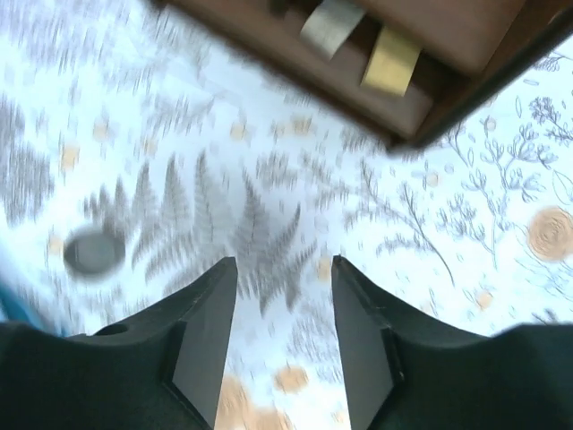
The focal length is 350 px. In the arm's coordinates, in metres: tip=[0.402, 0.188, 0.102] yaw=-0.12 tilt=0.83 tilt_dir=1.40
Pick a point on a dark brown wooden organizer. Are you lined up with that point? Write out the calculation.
Dark brown wooden organizer: pixel (470, 39)
Going straight down, the gripper lands at: (278, 242)
Error right in the image ≈ 0.079 m
Error up in the image ≈ 0.094 m
Image right, in the arm's axes = (cos(yaw), sin(yaw)) = (cos(-0.12), sin(-0.12)) = (0.993, -0.120)
Image up, in the arm's axes = (-sin(yaw), cos(yaw)) = (0.120, 0.993)
Move = error right × image right + error up × image up = 0.079 × (0.993, -0.120) + 0.094 × (0.120, 0.993) = (0.090, 0.084) m
New position = tip + move = (0.402, 0.188) + (0.090, 0.084) = (0.492, 0.272) m
Length of the move = √(0.090² + 0.084²) = 0.123 m
Lined up (within 0.02 m)? 0.123 ≥ 0.02, so no
